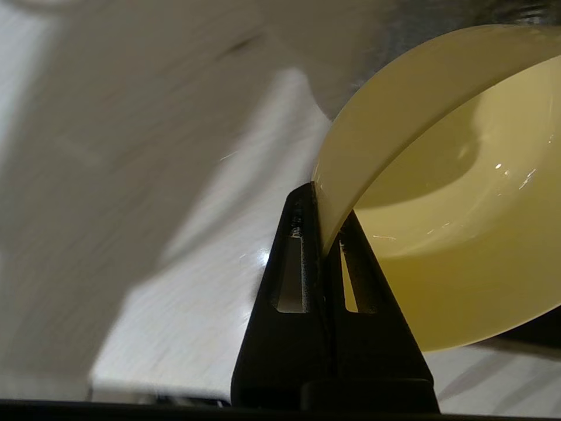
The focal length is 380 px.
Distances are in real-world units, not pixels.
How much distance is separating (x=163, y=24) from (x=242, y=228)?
0.125 meters

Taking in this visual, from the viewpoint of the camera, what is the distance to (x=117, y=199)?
0.727 ft

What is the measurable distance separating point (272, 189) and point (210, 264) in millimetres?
68

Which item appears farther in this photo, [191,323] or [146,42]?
[191,323]

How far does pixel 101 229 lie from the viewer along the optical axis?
229 mm

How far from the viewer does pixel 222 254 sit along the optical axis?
0.255 metres

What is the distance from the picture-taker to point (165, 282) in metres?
0.258

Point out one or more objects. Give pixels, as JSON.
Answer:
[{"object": "thin bowl", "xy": [485, 193]}]

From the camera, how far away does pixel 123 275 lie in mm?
249

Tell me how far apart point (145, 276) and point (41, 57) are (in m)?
0.140

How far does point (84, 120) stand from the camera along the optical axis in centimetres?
19.8

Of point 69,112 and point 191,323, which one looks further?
point 191,323

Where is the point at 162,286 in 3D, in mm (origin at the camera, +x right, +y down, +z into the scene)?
(-81, 53, 260)

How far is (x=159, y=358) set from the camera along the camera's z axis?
289 millimetres

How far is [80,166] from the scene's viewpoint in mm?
209

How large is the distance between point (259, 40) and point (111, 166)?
0.106 meters

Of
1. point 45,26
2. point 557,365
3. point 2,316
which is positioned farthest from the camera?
point 557,365

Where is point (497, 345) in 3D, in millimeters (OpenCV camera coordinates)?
(229, 143, 399)
